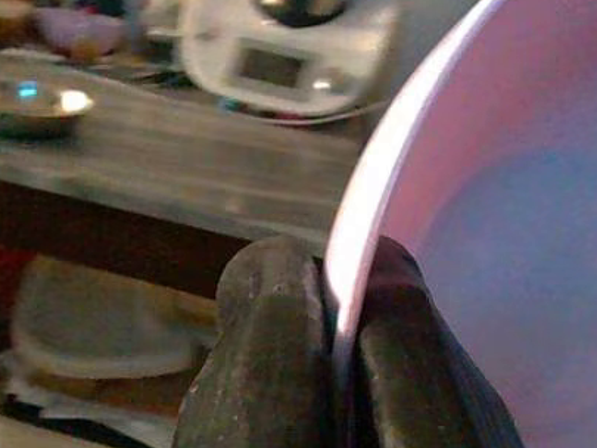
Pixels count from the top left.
Question: I need the actual distance from the point at (x=246, y=291) to the plate seen at (x=538, y=254), not the on-screen one.
Answer: Roughly 77mm

Question: Assess if the plate seen at (x=538, y=254) is at a larger distance from the camera than the point at (x=108, y=364). True or false?
Answer: False

Question: What distance separates the point at (x=226, y=40) from the point at (x=112, y=25)?
Answer: Roughly 230mm

Question: For the log: distance between the point at (x=108, y=364) and the point at (x=569, y=392)?
Answer: Roughly 847mm

Question: What's the distance between the point at (x=55, y=366) and the point at (x=338, y=39)?
Answer: Roughly 632mm

Question: Depth reading at the point at (x=55, y=366)?
Answer: Roughly 873mm

Question: What's the depth to the point at (x=226, y=40)?
Answer: Roughly 844mm

